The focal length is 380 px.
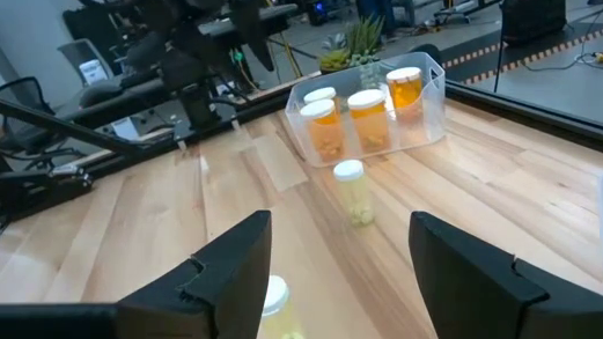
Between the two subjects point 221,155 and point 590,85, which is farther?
point 590,85

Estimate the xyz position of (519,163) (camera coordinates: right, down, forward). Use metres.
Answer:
(0.224, -0.006, 0.377)

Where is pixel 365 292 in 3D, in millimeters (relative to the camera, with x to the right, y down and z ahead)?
(50, 97, 296)

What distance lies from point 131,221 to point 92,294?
0.440ft

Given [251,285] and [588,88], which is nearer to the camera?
[251,285]

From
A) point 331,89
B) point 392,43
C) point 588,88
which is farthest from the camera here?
point 392,43

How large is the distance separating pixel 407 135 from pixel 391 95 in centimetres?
8.1

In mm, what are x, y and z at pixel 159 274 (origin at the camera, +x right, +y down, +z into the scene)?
(-149, 110, 397)

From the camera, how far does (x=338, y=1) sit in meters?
4.43

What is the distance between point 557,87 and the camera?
90.05 inches

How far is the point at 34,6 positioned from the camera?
4.17 meters

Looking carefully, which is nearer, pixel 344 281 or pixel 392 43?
pixel 344 281

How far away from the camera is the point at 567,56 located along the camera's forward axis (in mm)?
2603

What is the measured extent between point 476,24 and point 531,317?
14.700 feet

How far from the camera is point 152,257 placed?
0.43 m

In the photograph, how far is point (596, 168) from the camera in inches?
13.25

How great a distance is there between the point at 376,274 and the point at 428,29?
14.547 ft

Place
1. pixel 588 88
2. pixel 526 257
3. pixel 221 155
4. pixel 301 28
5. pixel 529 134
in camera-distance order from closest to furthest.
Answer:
pixel 526 257, pixel 529 134, pixel 221 155, pixel 588 88, pixel 301 28

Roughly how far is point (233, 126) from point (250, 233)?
665 millimetres

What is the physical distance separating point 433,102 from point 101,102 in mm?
997

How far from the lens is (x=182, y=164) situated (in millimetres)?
651

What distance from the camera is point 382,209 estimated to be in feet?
1.24

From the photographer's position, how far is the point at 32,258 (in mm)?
514
